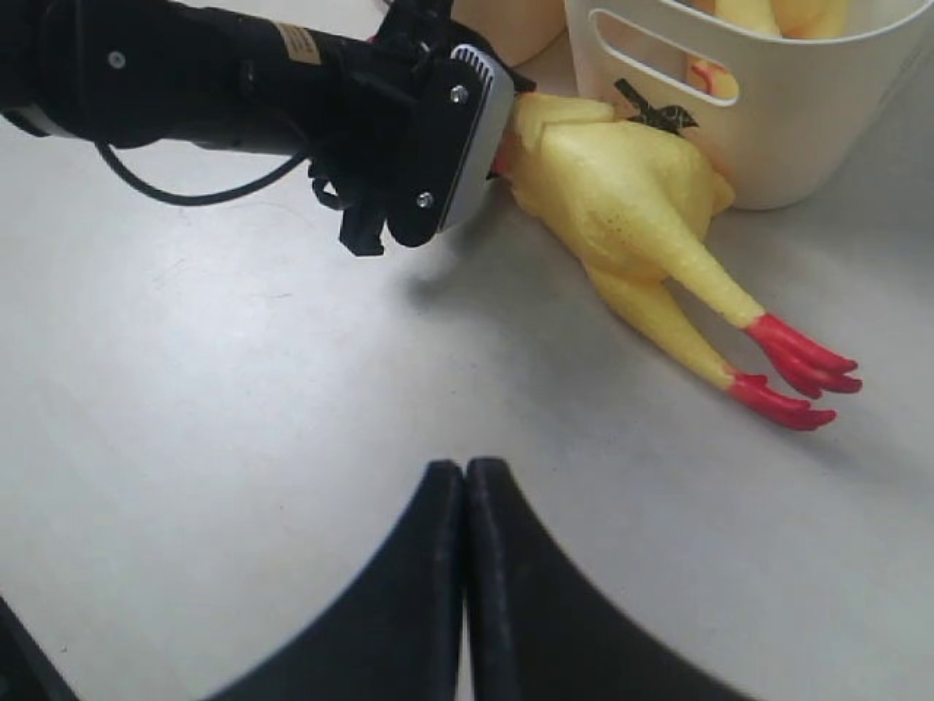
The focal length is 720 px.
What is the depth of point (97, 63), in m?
0.22
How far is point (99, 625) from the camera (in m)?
0.40
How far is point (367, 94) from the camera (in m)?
0.29
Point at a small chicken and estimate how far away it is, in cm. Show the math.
Pixel: (631, 196)
Edges: (535, 94), (827, 422)
Size in pixels = sqrt((827 - 535)**2 + (422 - 94)**2) = 439 px
Real size ~ 21.3 cm
Depth = focal length * real size / size in pixels = 720 * 21.3 / 439 = 34.9 cm
